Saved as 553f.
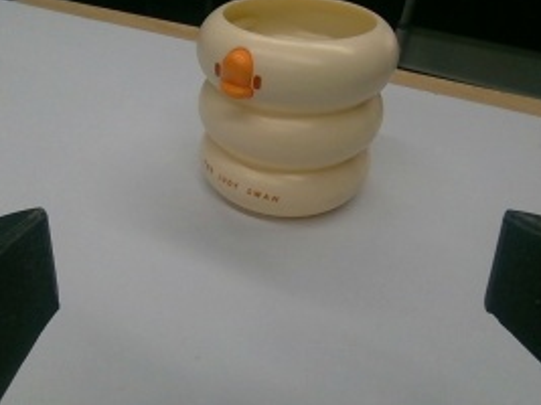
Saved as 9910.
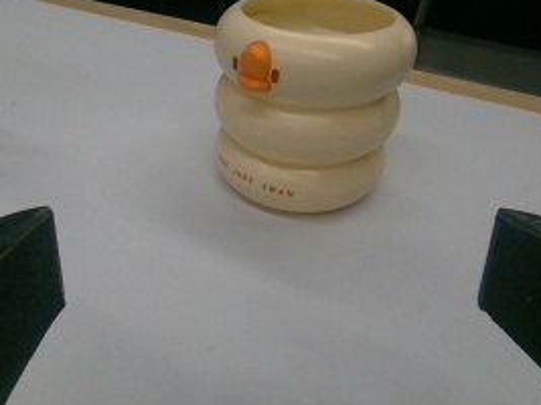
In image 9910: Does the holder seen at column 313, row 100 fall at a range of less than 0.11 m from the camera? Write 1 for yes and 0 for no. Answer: 0
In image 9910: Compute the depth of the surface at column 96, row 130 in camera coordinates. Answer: Somewhere near 0.313 m.
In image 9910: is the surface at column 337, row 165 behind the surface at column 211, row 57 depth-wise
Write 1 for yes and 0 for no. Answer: 0
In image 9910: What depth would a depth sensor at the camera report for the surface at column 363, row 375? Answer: I'd estimate 0.179 m.
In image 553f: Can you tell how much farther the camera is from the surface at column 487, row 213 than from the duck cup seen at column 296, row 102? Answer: Looks like 0.068 m.
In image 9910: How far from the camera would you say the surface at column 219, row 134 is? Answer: It's roughly 0.260 m from the lens.
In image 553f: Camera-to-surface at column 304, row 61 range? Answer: Looks like 0.195 m.
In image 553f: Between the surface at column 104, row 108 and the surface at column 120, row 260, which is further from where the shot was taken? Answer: The surface at column 104, row 108 is the farther one.
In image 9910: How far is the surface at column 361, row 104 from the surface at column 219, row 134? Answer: Just about 0.086 m.
